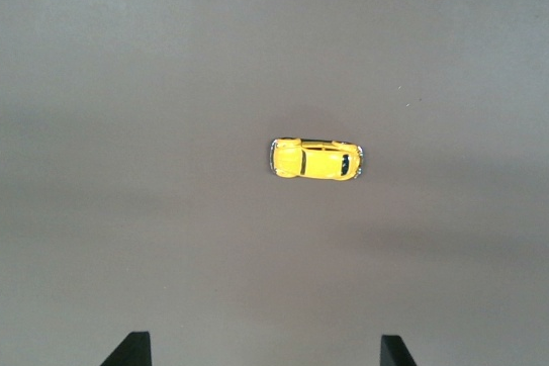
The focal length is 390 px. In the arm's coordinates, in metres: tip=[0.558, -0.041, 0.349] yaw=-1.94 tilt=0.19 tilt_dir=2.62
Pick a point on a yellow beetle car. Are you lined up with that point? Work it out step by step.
Yellow beetle car: at (295, 158)
Spot straight below the gripper: (290, 170)
Error right in the image ~ 0.007 m
Error up in the image ~ 0.016 m
Image right, in the arm's axes = (cos(yaw), sin(yaw)) = (cos(-1.94), sin(-1.94)) = (-0.361, -0.933)
Image up, in the arm's axes = (-sin(yaw), cos(yaw)) = (0.933, -0.361)
Move = error right * image right + error up * image up = 0.007 * (-0.361, -0.933) + 0.016 * (0.933, -0.361) = (0.012, -0.012) m
Target = tip + move = (0.558, -0.041) + (0.012, -0.012) = (0.570, -0.053) m
Distance to move = sqrt(0.012**2 + (-0.012)**2) = 0.017 m
Lined up (within 0.02 m)? 0.017 < 0.02, so yes
